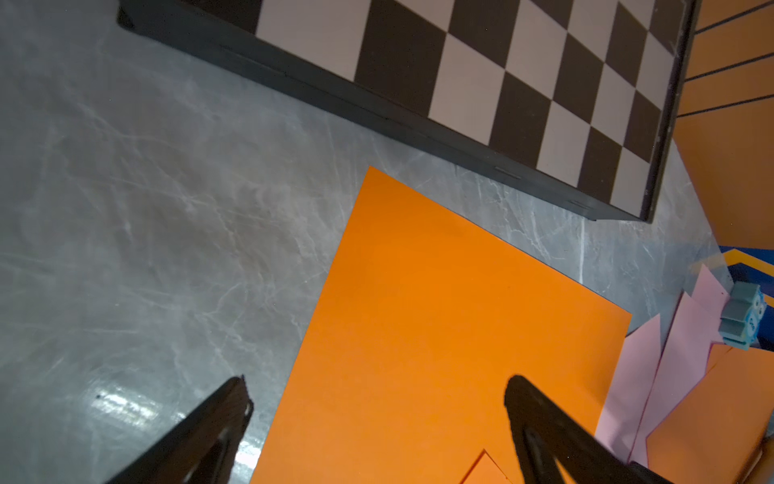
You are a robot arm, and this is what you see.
pointing at the black-and-grey chessboard near <502, 84>: required horizontal and vertical move
A rough figure will do.
Answer: right by 60 millimetres / up by 91 millimetres
How far forward of the tool tip is the black-and-grey chessboard near <502, 84>, along the tool axis? A rough figure will do.
Answer: 85 millimetres
